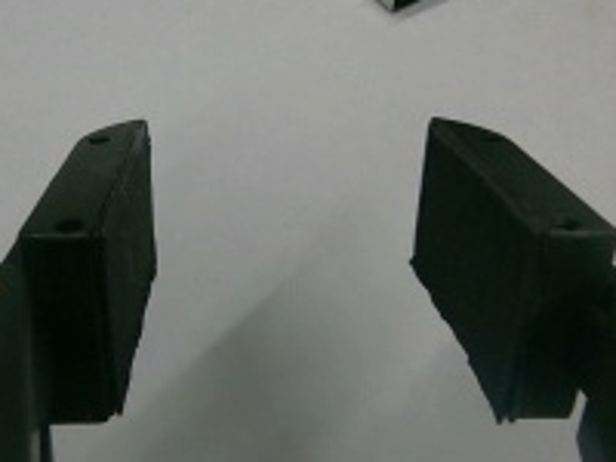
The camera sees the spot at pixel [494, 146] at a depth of 9.8 centimetres.
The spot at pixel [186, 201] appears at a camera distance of 14.2 centimetres.
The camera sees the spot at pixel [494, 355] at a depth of 8.9 centimetres.
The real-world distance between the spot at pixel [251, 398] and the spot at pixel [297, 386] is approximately 0.9 centimetres.
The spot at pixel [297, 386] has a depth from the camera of 12.4 centimetres.
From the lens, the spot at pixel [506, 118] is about 16.7 centimetres away.
